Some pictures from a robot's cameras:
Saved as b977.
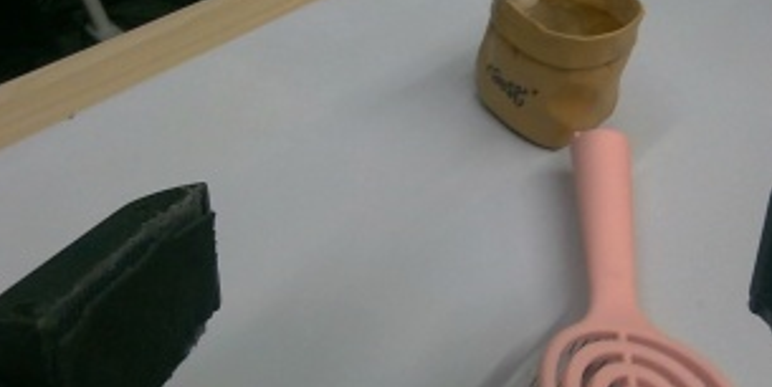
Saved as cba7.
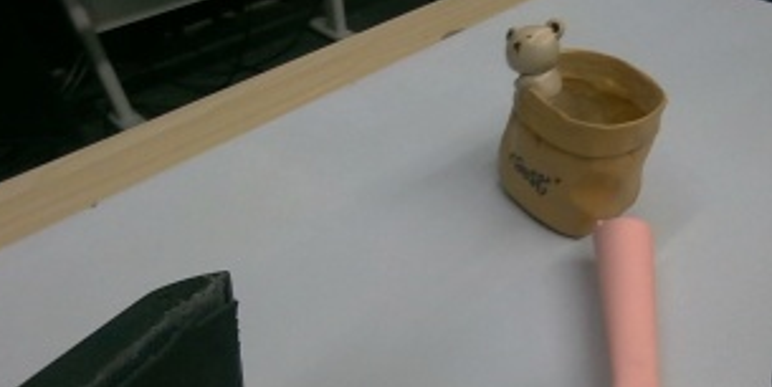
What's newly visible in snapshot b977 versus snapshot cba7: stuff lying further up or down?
down
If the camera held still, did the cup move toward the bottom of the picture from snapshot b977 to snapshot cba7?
yes
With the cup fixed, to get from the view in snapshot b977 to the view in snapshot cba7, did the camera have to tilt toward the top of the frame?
yes
